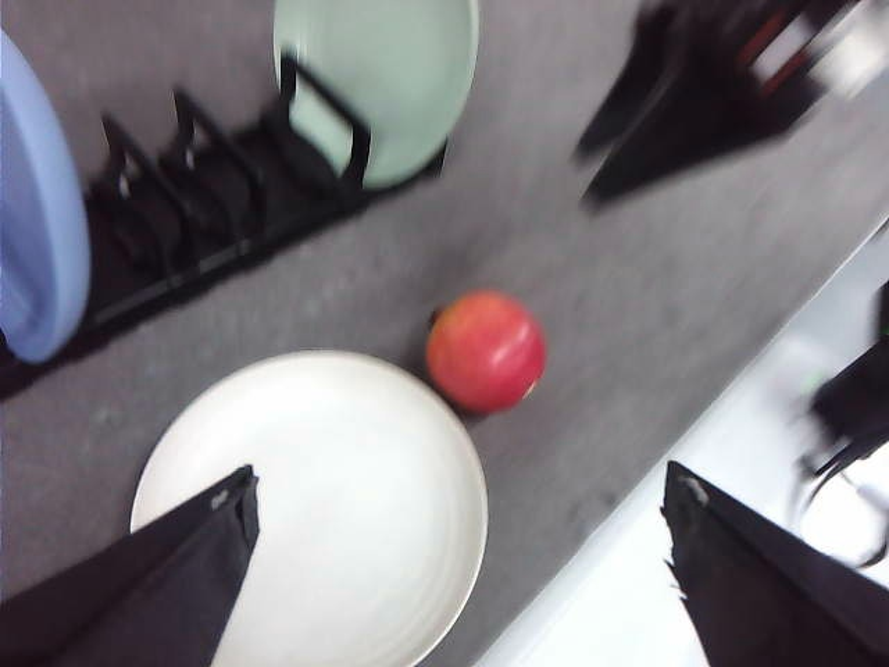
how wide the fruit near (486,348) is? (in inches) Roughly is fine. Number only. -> 3
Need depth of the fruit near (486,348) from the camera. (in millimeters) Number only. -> 409
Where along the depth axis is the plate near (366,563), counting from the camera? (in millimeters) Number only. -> 383
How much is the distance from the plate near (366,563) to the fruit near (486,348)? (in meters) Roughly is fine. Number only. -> 0.15
